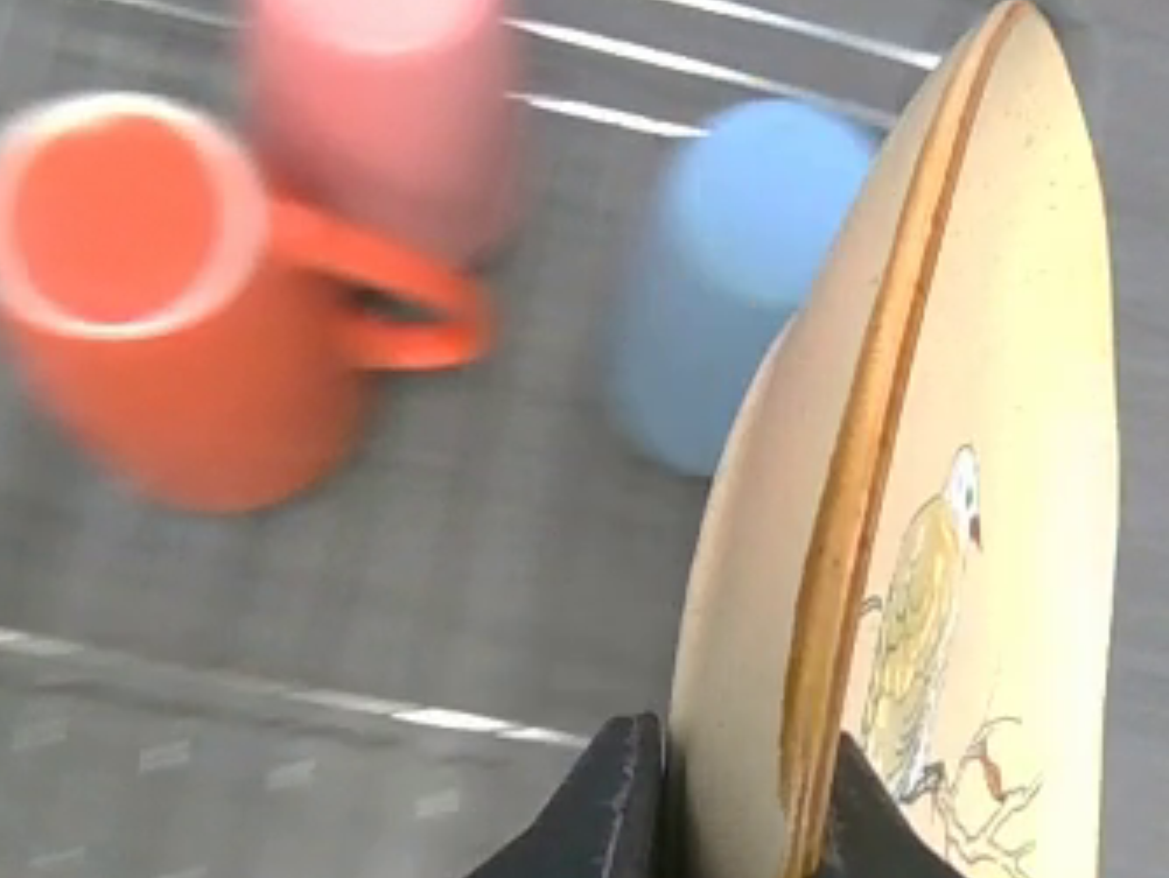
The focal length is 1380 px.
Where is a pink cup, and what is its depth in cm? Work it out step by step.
Pixel: (379, 43)
Opposite edges: (243, 57), (516, 57)
Size in pixels = 516 - 243 = 273 px
Actual size: about 6.4 cm
Distance = focal length * actual size / size in pixels = 1380 * 6.4 / 273 = 32.4 cm
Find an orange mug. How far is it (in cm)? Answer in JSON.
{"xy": [176, 316], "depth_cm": 28.6}
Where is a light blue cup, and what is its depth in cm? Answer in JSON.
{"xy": [750, 201], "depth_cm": 30.9}
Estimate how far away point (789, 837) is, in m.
0.11
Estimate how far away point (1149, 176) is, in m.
0.48
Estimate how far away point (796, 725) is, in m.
0.11
